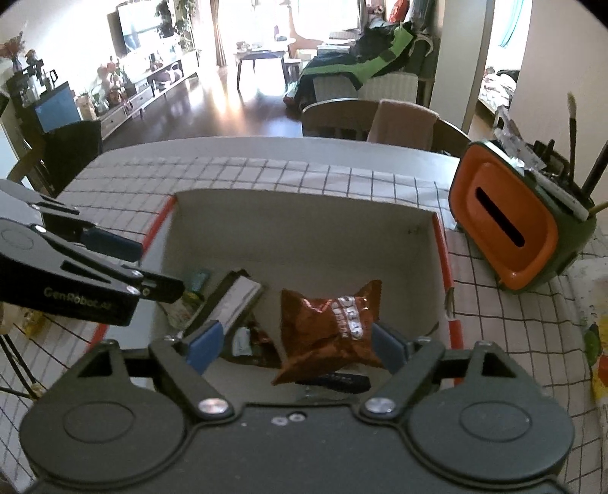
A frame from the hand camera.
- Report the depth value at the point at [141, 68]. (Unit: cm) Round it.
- ~251 cm
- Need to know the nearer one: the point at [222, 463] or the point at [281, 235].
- the point at [222, 463]
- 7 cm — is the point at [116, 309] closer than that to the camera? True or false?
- false
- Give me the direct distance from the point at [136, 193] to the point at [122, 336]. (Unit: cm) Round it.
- ~37 cm
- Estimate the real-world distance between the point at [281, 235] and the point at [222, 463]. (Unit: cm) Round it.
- ~28 cm
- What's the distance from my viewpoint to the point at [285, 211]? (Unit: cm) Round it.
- ~29 cm
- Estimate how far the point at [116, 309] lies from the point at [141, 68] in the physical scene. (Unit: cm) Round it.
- ~386 cm
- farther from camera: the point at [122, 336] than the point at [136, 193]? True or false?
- false
